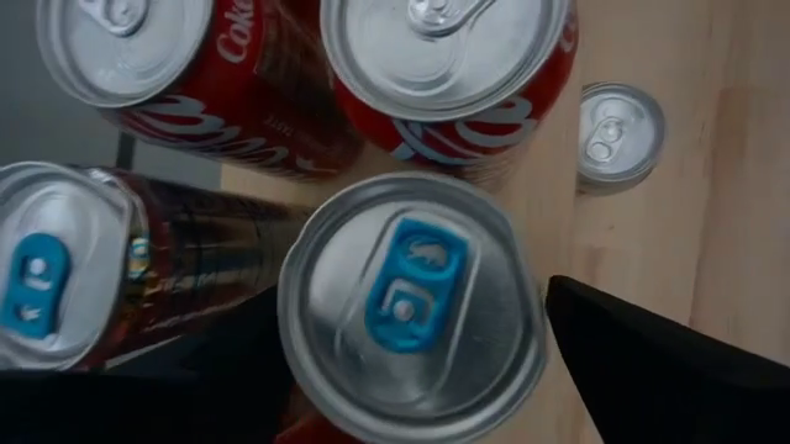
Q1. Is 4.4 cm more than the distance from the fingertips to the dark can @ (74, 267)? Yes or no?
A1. no

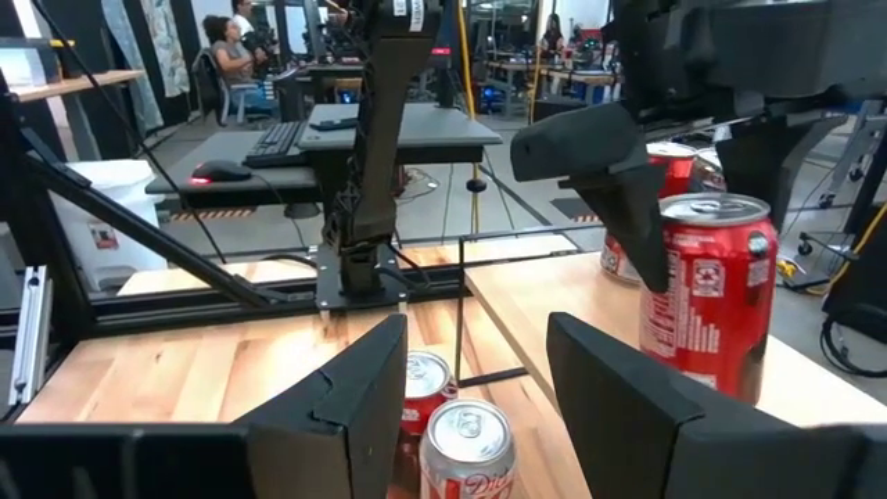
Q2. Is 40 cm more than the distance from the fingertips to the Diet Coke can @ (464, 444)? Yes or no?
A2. yes

